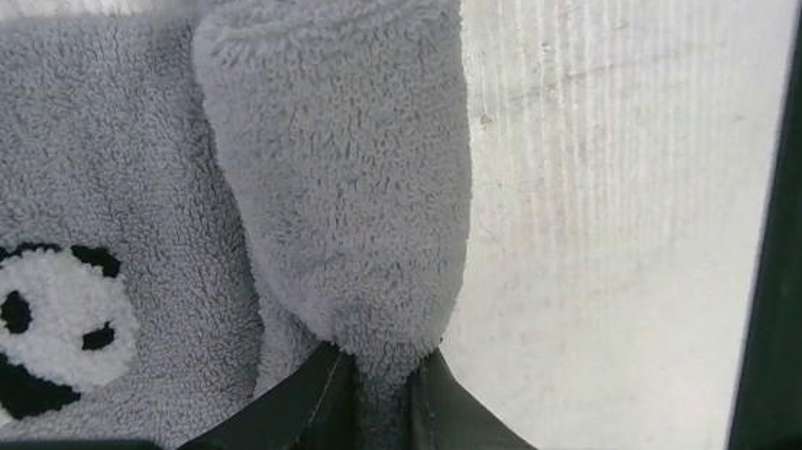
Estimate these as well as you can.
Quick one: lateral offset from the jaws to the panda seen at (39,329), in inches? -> It comes to 3.3 inches left.
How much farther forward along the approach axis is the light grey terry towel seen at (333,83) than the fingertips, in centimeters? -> Approximately 1.5 centimeters.
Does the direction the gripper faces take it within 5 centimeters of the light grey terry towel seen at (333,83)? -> Nope
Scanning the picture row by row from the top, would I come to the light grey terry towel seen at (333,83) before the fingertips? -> Yep.
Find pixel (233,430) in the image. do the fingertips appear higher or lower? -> The fingertips are higher in the image.
